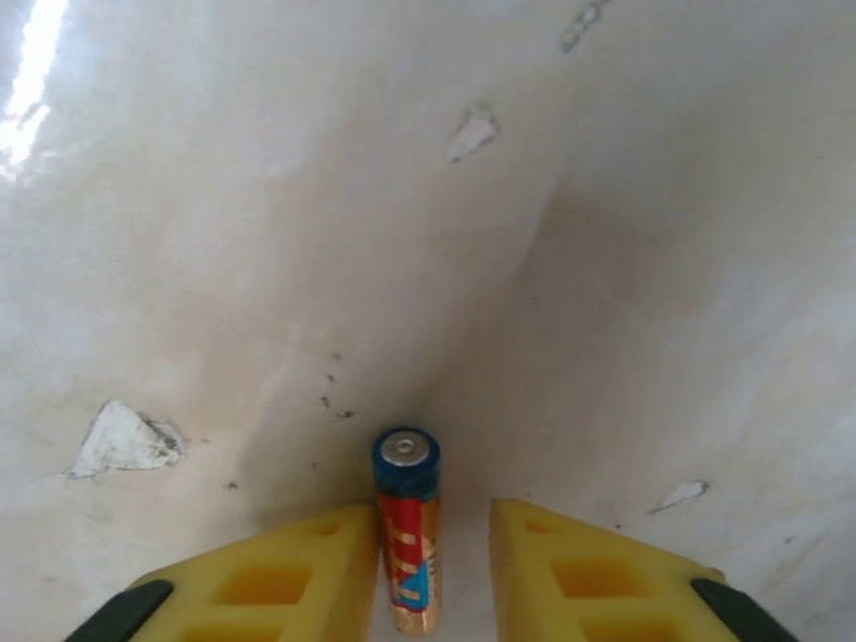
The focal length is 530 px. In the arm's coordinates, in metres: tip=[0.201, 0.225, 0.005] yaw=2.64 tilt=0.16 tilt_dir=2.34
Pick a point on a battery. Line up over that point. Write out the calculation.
Battery: pixel (405, 454)
Going straight down, the gripper lands at: (431, 525)
Gap right in the image ≈ -0.005 m
Gap up in the image ≈ 0.024 m
Image right, in the arm's axes = (cos(yaw), sin(yaw)) = (cos(2.64), sin(2.64)) = (-0.877, 0.481)
Image up, in the arm's axes = (-sin(yaw), cos(yaw)) = (-0.481, -0.877)
Move = gap right × image right + gap up × image up = -0.005 × (-0.877, 0.481) + 0.024 × (-0.481, -0.877) = (-0.007, -0.023) m
New position = tip + move = (0.201, 0.225) + (-0.007, -0.023) = (0.194, 0.202) m
Distance to move = √((-0.007)² + (-0.023)²) = 0.024 m
Lined up before moving (within 0.02 m)? 0.024 ≥ 0.02, so no
